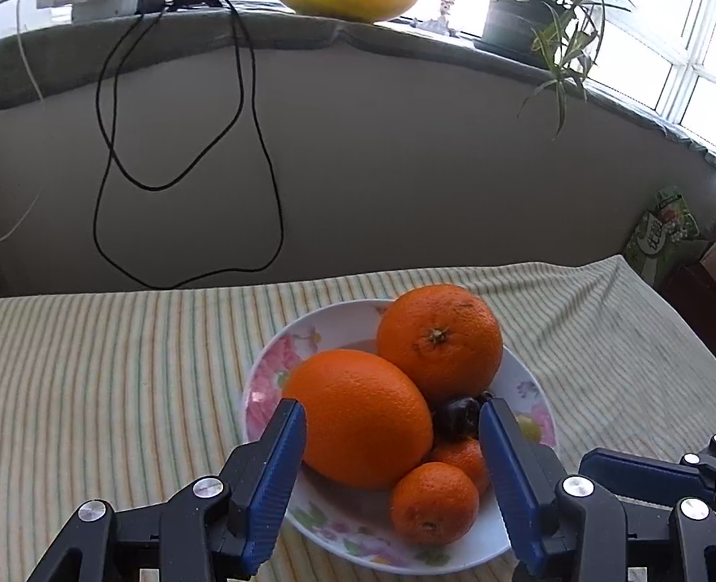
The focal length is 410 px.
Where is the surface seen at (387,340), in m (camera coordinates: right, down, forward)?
(0.016, 0.027, 0.224)

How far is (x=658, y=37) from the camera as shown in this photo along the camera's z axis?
1.215 meters

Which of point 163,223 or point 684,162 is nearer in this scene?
point 163,223

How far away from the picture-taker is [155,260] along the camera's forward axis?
49.0 centimetres

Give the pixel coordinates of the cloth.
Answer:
[33, 393]

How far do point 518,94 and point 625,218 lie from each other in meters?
0.438

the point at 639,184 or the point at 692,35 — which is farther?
the point at 692,35

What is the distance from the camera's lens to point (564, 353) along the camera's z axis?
0.314 m

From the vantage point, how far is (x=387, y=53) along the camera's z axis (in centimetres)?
41.6

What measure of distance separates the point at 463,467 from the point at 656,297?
390 mm

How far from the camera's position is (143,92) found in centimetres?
35.8

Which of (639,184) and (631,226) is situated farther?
(631,226)

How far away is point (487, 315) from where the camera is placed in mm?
219

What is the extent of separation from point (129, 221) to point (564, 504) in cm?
51.3

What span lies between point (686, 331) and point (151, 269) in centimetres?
66.3

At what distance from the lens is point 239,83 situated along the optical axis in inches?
14.44

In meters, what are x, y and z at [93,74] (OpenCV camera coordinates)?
(-0.281, -0.225, 0.321)

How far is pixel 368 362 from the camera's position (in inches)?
7.41
